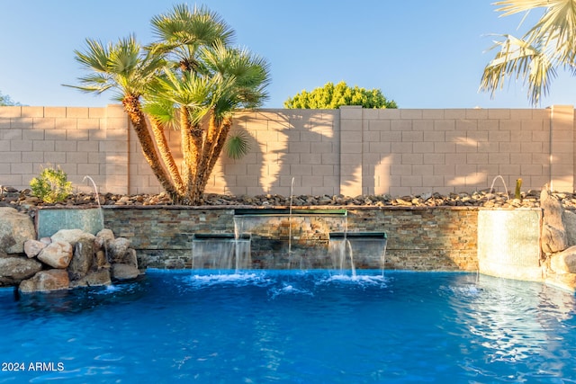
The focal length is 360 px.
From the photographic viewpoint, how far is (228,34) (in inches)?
370

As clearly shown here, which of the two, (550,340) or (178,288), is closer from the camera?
(550,340)

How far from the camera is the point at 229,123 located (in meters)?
9.09

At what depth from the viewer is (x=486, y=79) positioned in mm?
10078

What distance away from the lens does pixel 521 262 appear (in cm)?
684

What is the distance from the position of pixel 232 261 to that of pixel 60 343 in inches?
151

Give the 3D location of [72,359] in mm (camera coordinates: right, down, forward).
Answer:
(-2192, 1702, 3621)

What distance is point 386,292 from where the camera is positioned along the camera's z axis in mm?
6000

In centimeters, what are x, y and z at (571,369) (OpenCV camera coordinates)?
(272, 170, 342)

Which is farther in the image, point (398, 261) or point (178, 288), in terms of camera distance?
point (398, 261)

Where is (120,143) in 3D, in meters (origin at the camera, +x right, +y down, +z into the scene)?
(-4.71, -1.36, 10.00)

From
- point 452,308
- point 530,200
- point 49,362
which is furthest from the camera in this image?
point 530,200

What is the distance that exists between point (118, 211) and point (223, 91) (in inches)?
136

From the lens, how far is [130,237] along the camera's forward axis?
7.60 metres

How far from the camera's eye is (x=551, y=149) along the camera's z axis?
400 inches

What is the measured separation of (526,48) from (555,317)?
751 cm

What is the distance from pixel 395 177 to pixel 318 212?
132 inches

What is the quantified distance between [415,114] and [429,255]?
14.6 ft

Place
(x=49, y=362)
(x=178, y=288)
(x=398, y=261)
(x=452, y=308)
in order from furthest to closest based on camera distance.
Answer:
1. (x=398, y=261)
2. (x=178, y=288)
3. (x=452, y=308)
4. (x=49, y=362)

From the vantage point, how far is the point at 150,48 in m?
8.98

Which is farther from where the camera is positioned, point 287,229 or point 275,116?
point 275,116

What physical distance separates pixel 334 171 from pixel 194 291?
5570 mm

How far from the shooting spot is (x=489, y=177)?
33.4 feet
